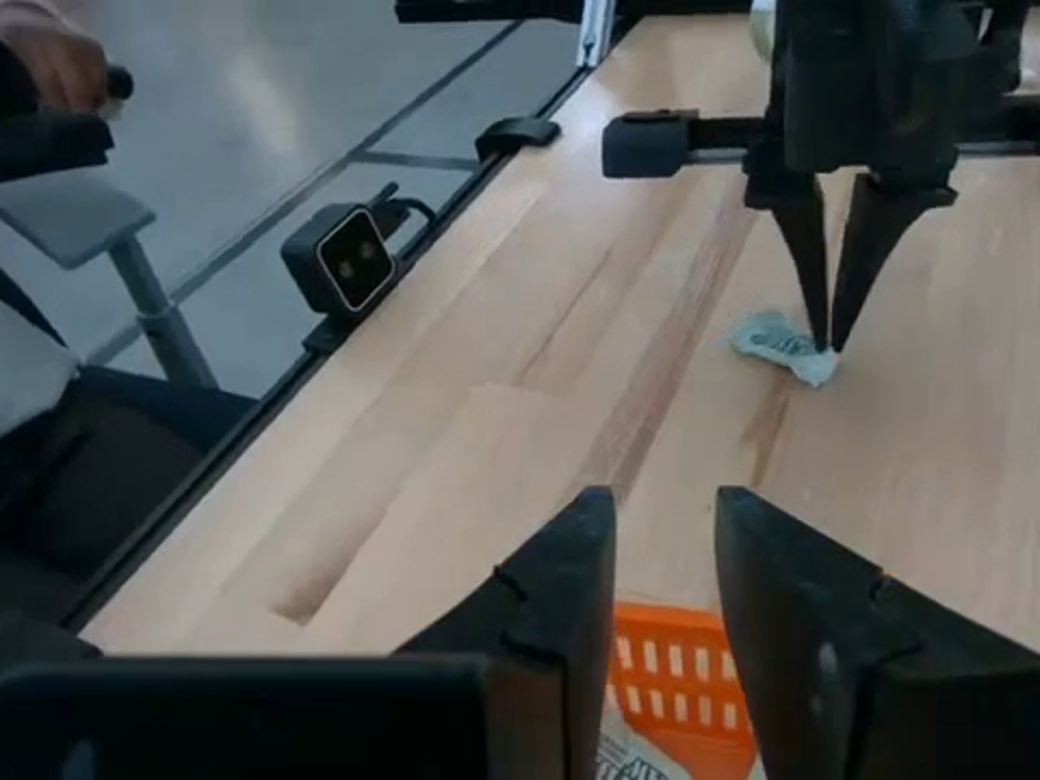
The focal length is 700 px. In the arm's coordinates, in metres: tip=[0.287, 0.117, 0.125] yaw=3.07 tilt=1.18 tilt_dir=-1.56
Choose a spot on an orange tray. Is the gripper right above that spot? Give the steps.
Orange tray: at (672, 681)
Where the gripper would land: below the image
Gap right in the image ≈ -0.007 m
Gap up in the image ≈ 0.020 m
Image right, in the arm's axes = (cos(yaw), sin(yaw)) = (cos(3.07), sin(3.07)) = (-0.997, 0.072)
Image up, in the arm's axes = (-sin(yaw), cos(yaw)) = (-0.072, -0.997)
Move = gap right · image right + gap up · image up = -0.007 · (-0.997, 0.072) + 0.020 · (-0.072, -0.997) = (0.006, -0.020) m
Target = tip + move = (0.287, 0.117) + (0.006, -0.020) = (0.293, 0.097) m
Length of the move = √(0.006² + (-0.020)²) = 0.021 m
Lined up (within 0.02 m)? 0.021 ≥ 0.02, so no
